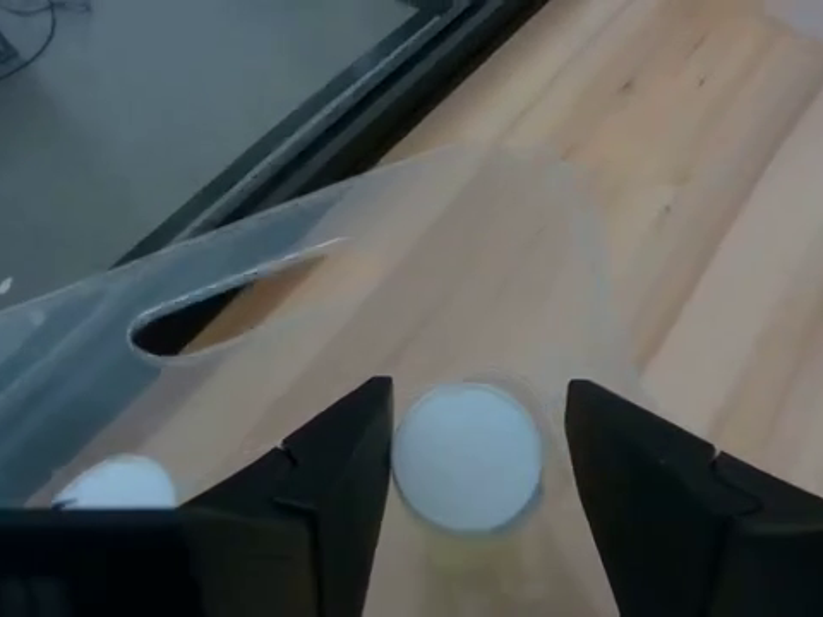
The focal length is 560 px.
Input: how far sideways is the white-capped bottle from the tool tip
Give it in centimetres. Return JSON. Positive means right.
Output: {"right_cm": -0.5}
